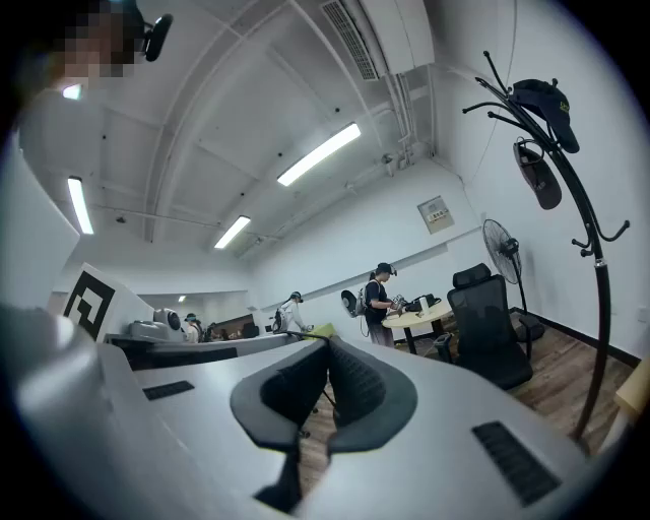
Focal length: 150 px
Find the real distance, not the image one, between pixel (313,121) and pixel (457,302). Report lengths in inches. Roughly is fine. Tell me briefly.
The 3D distance between pixel (313,121) and pixel (457,302) comes to 109 inches.
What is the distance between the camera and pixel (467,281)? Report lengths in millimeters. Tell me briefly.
In this image, the depth of pixel (467,281) is roughly 1126 millimeters.
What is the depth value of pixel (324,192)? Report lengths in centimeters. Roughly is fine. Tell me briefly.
The estimated depth of pixel (324,192) from the camera is 300 centimeters.
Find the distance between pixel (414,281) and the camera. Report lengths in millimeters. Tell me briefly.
Pixel (414,281) has a depth from the camera of 2509 millimeters.
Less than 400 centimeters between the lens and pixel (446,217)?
Yes
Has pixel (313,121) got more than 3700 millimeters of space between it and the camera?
No
